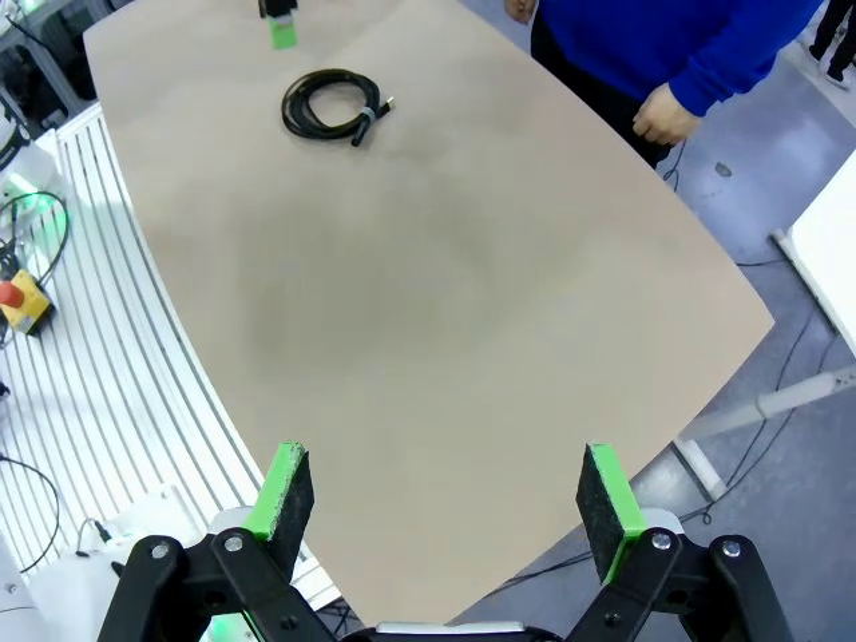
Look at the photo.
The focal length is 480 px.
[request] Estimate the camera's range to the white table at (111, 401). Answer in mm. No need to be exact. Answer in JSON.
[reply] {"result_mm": 595}
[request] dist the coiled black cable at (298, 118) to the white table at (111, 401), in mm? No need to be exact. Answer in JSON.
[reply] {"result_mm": 479}
